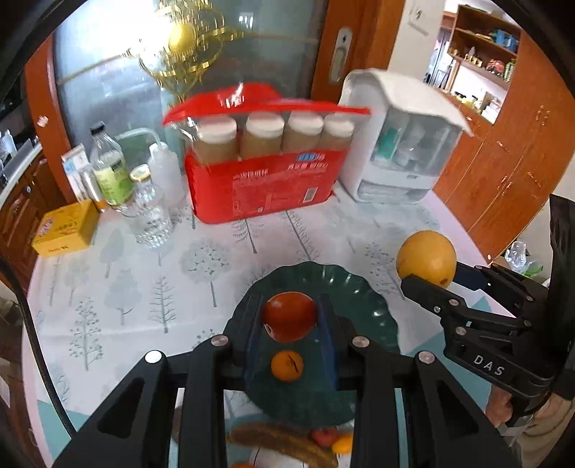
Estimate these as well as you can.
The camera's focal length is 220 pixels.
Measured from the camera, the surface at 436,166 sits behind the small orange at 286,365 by 18.9cm.
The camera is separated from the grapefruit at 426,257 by 13.9cm.
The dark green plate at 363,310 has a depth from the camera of 31.8cm.
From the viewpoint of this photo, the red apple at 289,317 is 10.9cm away.
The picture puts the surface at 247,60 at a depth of 34.4cm.
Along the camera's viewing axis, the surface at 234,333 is 8.4cm out.
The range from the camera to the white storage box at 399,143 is 38.7cm.
